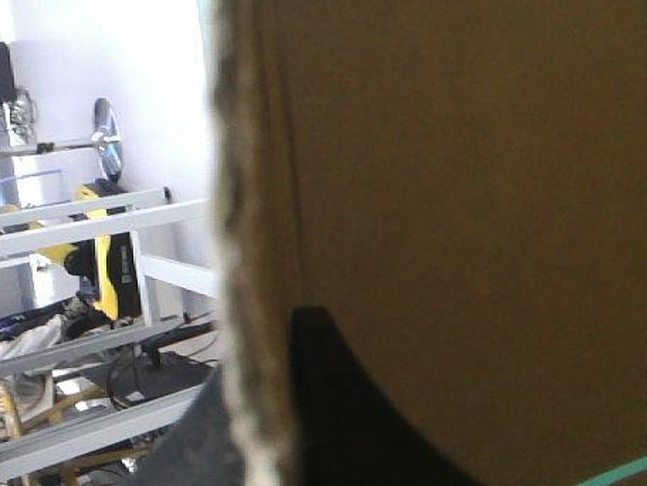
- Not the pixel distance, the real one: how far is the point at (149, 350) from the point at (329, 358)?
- Just about 8.5 ft.
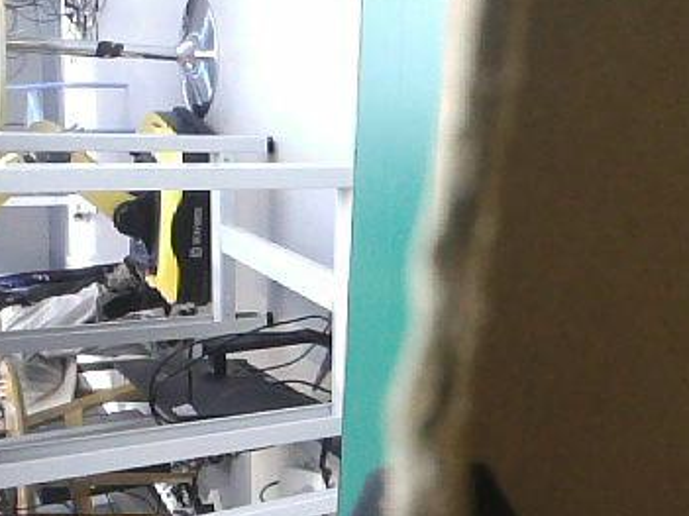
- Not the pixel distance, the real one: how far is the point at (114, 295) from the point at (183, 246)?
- Just about 1.4 ft.
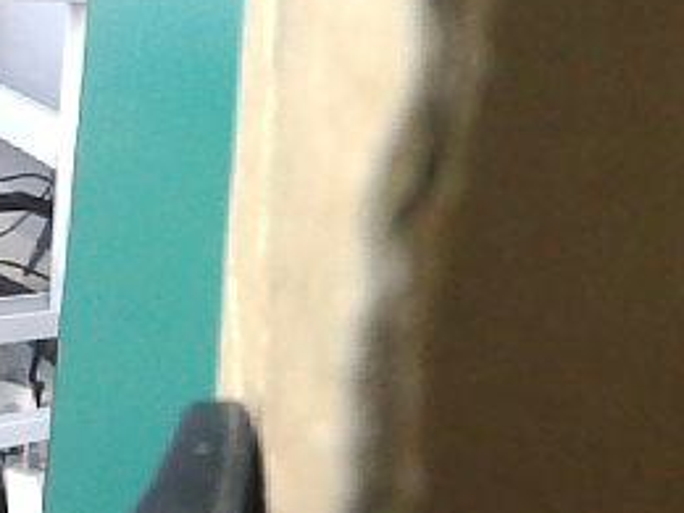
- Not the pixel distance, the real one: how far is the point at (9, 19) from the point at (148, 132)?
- Just about 7.5 ft.
